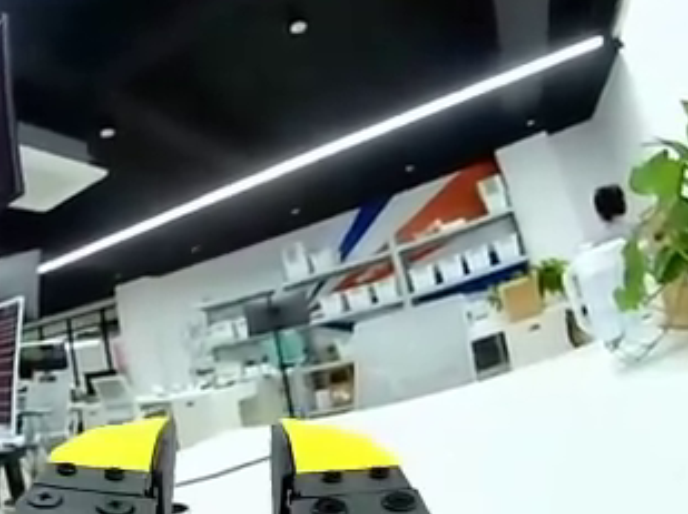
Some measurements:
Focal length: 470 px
Measure the straight-line distance from the surface at 508,279 to the surface at 557,205. (Unit: feet)
=> 3.3
Measure the straight-line distance from the surface at 36,392 to the surface at 348,332. (Unit: feet)
=> 12.7
Measure the straight-line distance from the surface at 306,107 to the surface at 410,152. (Unit: feet)
=> 5.7
the surface at 36,392 or the surface at 557,205 nearer to camera
=> surface at 36,392
Tell me the distance from the viewpoint to the surface at 508,279. (Unit: feet)
=> 16.6
Along the viewing direction, how far away is the surface at 410,152, in feet?
=> 16.8
